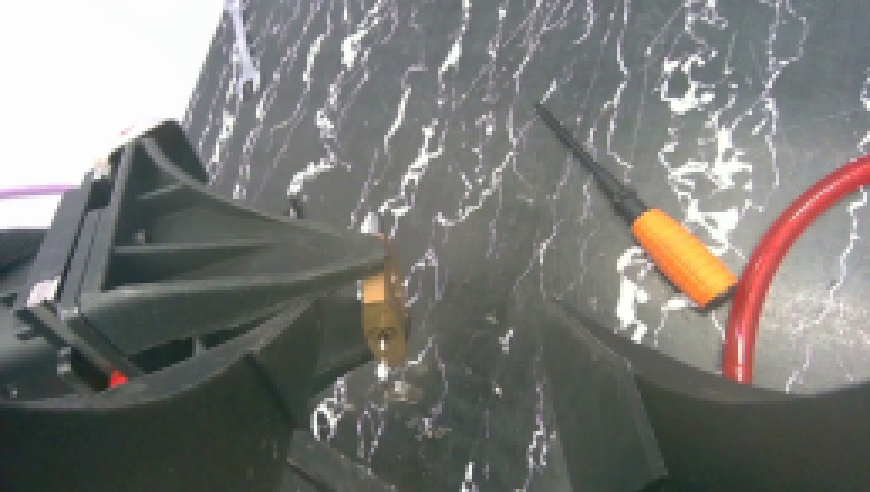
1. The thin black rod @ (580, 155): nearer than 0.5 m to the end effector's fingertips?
Yep
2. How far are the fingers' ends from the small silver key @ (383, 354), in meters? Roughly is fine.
0.02 m
